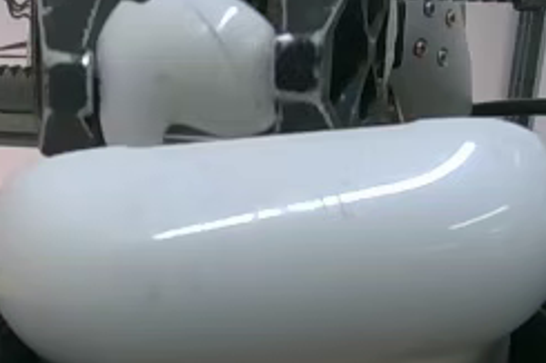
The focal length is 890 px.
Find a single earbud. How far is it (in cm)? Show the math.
Location: (181, 61)
Opposite edges: (94, 63), (274, 56)
Apparent size = sqrt((274 - 94)^2 + (63 - 56)^2) = 180 px
Actual size: about 2.2 cm
Distance from the camera = focal length * actual size / apparent size = 890 * 2.2 / 180 = 10.9 cm
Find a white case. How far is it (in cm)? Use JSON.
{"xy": [279, 324], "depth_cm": 7.6}
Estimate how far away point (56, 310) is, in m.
0.076
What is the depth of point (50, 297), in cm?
7.6
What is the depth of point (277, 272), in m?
0.075
